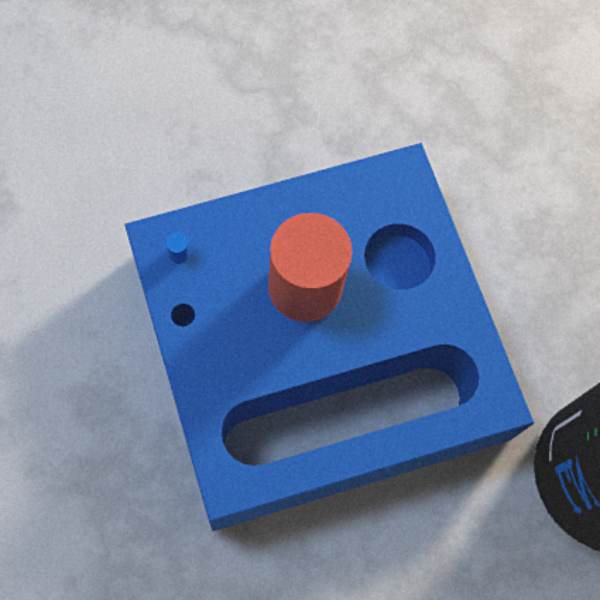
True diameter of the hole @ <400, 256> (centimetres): 2
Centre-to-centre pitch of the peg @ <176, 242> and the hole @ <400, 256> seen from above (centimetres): 7
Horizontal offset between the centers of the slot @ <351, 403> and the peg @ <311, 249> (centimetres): 4
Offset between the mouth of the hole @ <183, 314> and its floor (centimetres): 1
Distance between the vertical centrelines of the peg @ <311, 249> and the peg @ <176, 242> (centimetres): 4
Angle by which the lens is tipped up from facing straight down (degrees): 20
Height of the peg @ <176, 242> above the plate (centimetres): 1
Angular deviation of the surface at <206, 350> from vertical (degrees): 90
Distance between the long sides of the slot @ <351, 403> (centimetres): 2
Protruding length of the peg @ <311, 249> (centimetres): 3
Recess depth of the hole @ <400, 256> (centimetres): 1
